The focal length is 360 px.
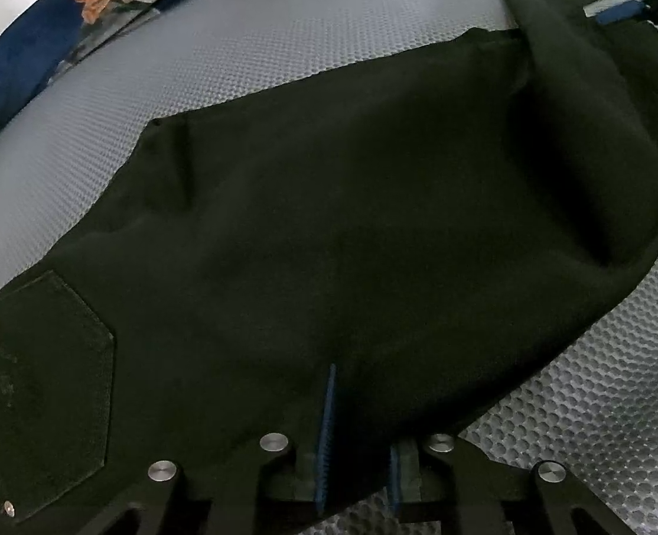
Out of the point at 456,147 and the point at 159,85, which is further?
the point at 159,85

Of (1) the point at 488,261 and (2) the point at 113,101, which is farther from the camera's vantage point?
(2) the point at 113,101

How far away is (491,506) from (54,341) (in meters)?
0.19

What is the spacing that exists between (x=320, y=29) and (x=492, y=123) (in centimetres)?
17.0

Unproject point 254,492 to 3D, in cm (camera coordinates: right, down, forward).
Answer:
(-1.6, 4.7, 6.4)

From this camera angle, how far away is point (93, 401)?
13.6cm

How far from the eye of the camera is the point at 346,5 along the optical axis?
0.27m

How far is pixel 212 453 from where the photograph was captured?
125 mm

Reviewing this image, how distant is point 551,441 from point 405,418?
65mm

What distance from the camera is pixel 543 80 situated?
14.6 cm

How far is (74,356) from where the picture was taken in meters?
0.14

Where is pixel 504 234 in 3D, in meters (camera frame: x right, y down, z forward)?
(0.076, -0.015, 0.144)

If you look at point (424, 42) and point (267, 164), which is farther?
point (424, 42)

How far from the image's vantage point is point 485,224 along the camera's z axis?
0.15m

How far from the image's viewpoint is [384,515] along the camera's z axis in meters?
0.11

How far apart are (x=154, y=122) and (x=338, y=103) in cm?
11.1

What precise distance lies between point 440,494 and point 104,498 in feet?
0.49

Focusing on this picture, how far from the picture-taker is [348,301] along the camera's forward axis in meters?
0.14

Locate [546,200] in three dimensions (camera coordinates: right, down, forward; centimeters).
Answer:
(10.3, -3.3, 14.9)

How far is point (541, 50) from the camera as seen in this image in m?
0.15

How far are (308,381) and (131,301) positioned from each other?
9.2 cm
